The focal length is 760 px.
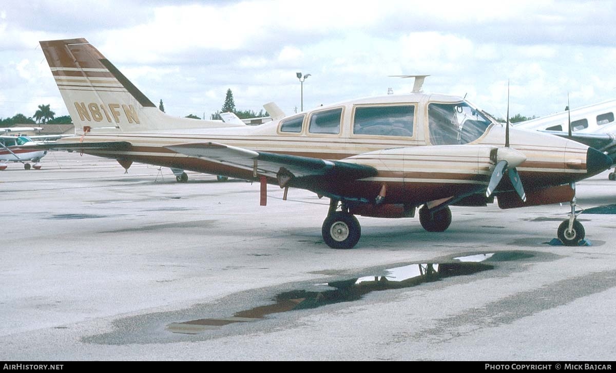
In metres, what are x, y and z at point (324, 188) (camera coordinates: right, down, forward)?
(0.27, 0.04, 12.46)

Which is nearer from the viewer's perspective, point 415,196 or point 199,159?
point 415,196

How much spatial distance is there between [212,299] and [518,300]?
3.27m

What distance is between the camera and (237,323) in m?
7.07

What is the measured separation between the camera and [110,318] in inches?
289

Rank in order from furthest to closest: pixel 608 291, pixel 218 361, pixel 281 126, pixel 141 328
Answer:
pixel 281 126 → pixel 608 291 → pixel 141 328 → pixel 218 361

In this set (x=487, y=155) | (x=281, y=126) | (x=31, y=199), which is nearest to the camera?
(x=487, y=155)

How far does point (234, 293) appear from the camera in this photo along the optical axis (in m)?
8.65

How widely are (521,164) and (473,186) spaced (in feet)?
2.87

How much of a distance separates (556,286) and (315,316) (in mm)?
3094

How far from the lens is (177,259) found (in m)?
11.4

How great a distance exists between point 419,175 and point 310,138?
2.38 metres

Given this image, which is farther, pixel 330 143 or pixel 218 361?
pixel 330 143

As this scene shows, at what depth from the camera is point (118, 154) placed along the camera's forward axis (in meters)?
15.0

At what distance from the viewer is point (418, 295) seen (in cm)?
838

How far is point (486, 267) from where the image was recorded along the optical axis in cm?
1017

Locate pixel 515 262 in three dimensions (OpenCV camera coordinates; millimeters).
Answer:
(2888, 1056, 10609)

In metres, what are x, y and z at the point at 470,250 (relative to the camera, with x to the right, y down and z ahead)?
(2.54, 1.00, 11.91)

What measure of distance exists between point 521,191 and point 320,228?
194 inches

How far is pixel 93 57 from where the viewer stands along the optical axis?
15.5 m

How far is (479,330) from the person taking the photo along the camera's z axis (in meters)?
6.64

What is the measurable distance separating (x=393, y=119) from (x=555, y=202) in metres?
2.93

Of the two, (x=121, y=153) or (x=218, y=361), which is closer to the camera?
(x=218, y=361)
